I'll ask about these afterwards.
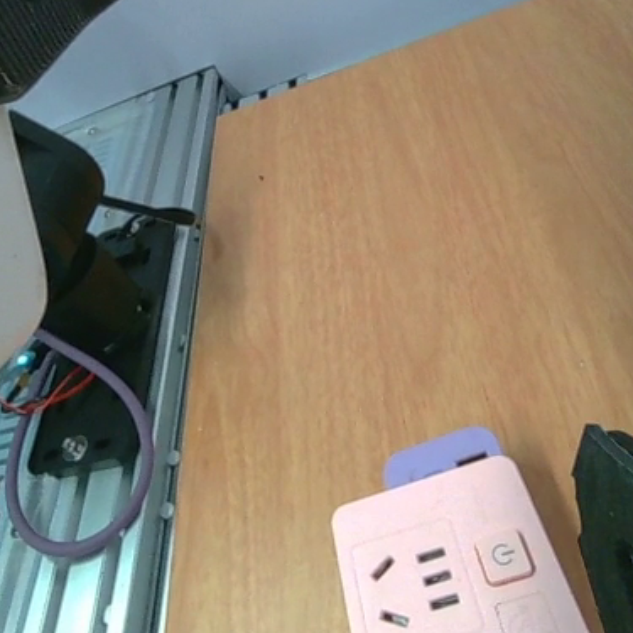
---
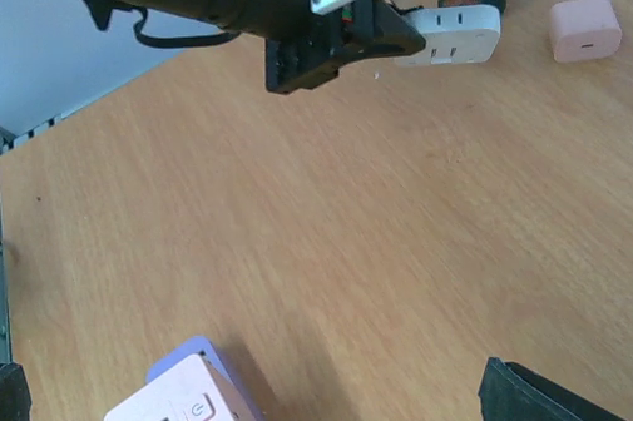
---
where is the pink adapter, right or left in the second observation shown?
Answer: right
